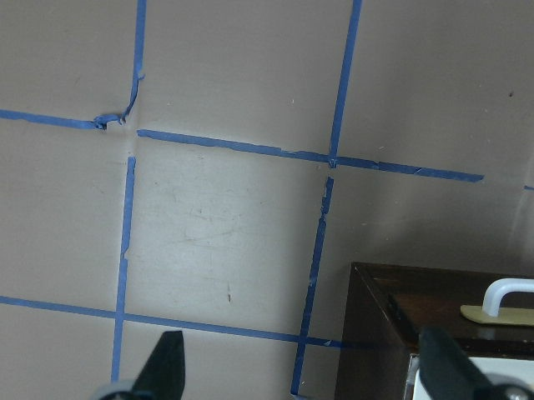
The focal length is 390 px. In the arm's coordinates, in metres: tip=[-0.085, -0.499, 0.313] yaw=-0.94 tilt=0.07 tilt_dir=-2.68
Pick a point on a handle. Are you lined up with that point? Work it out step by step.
Handle: at (503, 287)
Where the gripper would land: (282, 203)
Offset right in the picture ~ 0.189 m
Offset up in the picture ~ -0.049 m
Picture right, in the arm's axes = (cos(yaw), sin(yaw)) = (cos(-0.94), sin(-0.94)) = (0.590, -0.808)
Picture up, in the arm's axes = (-sin(yaw), cos(yaw)) = (0.808, 0.590)
Move = offset right * picture right + offset up * picture up = 0.189 * (0.590, -0.808) + (-0.049) * (0.808, 0.590) = (0.072, -0.182) m
New position = tip + move = (-0.085, -0.499) + (0.072, -0.182) = (-0.013, -0.681) m
Distance to move = sqrt(0.072**2 + (-0.182)**2) = 0.196 m
Lined up (within 0.02 m)? 0.196 >= 0.02, so no
